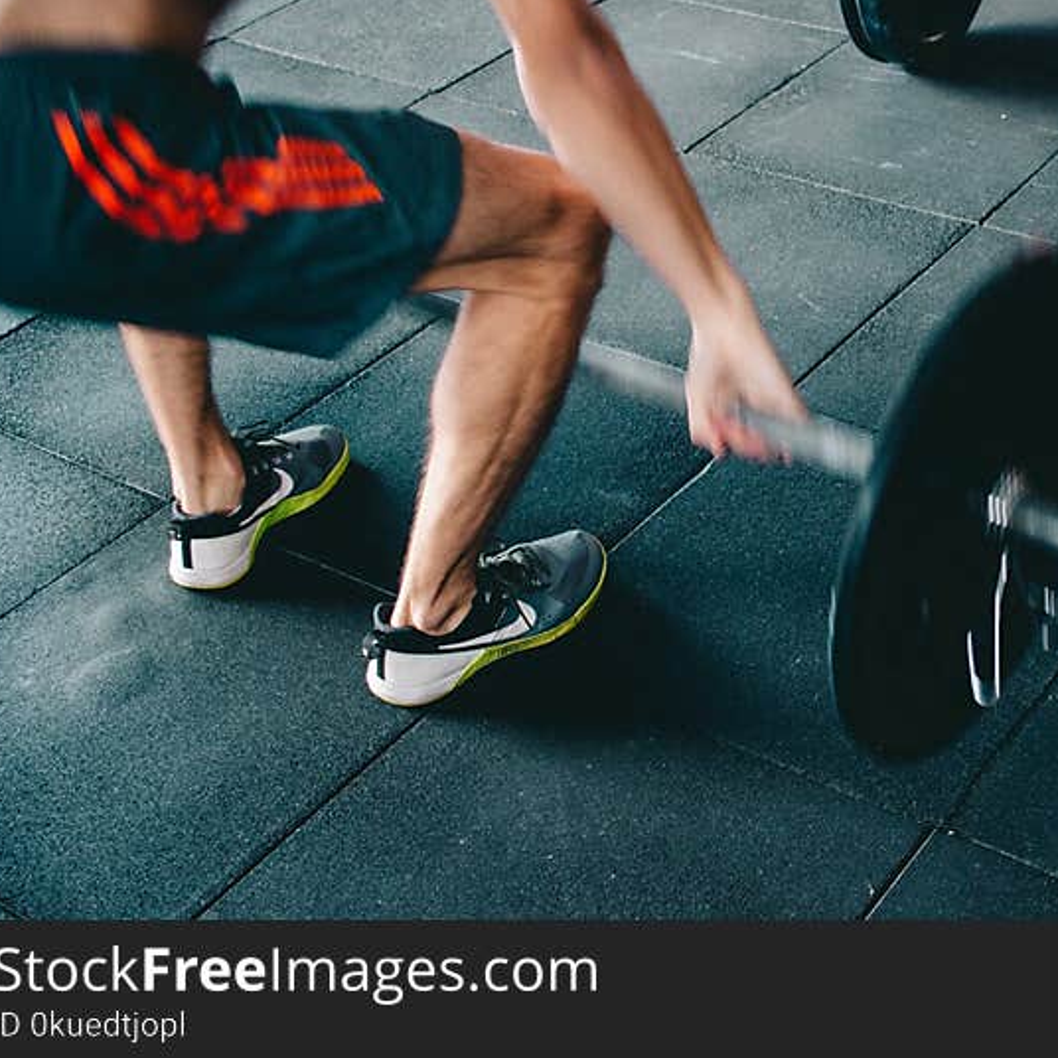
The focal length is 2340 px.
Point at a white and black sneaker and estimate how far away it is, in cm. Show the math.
Pixel: (492, 620)
Edge pixels: (370, 689), (604, 553)
Apparent span = √((604 - 370)² + (689 - 553)²) = 271 px
Physical span ≈ 26.6 cm
Distance from the camera = focal length × physical span / apparent span = 2340 × 26.6 / 271 = 229.7 cm
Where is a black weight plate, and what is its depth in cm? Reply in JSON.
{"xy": [944, 478], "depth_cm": 189.3}
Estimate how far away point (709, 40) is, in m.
3.461
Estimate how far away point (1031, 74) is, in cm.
330.2
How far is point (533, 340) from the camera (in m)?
2.082
